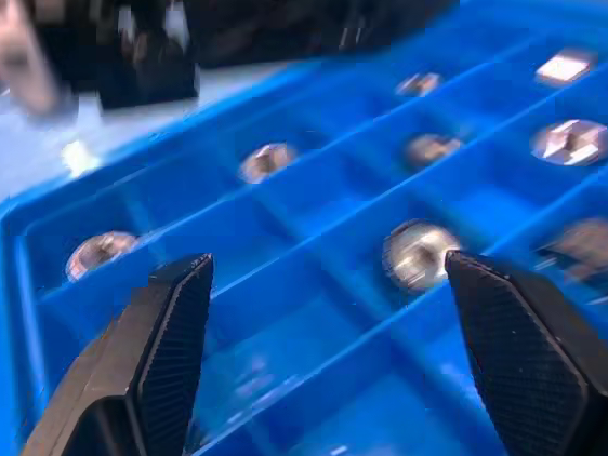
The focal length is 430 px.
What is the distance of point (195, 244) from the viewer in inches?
7.56

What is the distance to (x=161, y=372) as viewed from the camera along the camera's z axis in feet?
0.223

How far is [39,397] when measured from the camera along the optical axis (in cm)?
12.5

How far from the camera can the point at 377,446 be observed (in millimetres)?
143

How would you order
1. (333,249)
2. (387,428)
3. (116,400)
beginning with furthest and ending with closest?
(333,249) → (387,428) → (116,400)

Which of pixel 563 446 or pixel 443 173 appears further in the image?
pixel 443 173

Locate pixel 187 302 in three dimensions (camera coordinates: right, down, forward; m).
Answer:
(-0.023, 0.014, 0.082)

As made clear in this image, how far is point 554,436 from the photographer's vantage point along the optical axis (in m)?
0.069

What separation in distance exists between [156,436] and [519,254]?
15.0cm

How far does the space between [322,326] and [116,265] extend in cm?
8.9

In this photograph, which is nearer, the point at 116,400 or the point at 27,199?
the point at 116,400

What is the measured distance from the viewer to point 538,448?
72 millimetres

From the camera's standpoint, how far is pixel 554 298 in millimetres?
77

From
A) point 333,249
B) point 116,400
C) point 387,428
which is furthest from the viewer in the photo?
point 333,249

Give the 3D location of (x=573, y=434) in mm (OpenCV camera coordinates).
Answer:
(39, 30, 65)

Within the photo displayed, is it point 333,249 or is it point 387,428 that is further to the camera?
point 333,249

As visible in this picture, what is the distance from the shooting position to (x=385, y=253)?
0.189 meters

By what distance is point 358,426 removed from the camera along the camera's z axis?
14.8cm

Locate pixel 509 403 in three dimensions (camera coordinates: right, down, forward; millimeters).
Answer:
(38, 32, 81)

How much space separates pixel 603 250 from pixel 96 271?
19.5 cm

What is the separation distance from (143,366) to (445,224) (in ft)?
0.513

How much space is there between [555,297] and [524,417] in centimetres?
2.1
